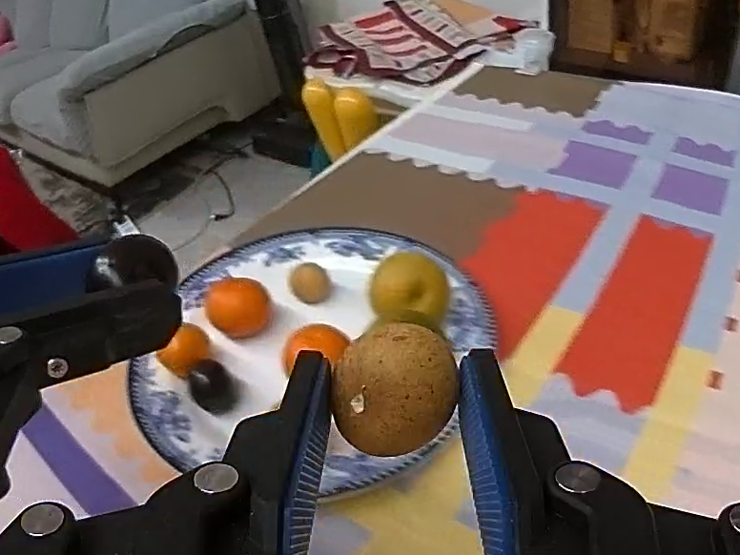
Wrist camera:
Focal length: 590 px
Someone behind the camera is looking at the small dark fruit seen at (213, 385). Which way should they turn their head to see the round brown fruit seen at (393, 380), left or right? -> right
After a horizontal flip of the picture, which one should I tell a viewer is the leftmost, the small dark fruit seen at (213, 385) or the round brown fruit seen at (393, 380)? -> the round brown fruit
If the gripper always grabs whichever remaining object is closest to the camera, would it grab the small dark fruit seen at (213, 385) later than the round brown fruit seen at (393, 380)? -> yes
